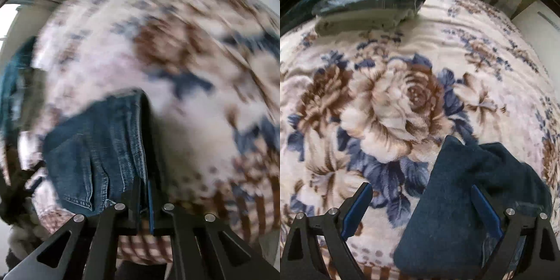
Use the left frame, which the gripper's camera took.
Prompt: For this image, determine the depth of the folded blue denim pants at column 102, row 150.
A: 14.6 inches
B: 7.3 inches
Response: B: 7.3 inches

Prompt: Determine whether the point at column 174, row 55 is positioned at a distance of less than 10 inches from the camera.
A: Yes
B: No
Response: A: Yes

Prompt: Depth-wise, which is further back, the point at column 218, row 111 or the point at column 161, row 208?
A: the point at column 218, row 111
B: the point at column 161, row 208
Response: A: the point at column 218, row 111

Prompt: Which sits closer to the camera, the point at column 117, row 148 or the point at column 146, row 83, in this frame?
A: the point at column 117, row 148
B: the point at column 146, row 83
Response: A: the point at column 117, row 148

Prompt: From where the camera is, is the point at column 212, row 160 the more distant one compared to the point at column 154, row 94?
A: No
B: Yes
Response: A: No

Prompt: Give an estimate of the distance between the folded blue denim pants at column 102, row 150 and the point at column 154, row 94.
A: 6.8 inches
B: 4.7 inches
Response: B: 4.7 inches

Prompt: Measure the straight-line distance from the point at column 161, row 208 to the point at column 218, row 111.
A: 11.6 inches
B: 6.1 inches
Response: B: 6.1 inches

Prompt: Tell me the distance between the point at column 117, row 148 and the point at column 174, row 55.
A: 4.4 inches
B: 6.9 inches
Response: B: 6.9 inches

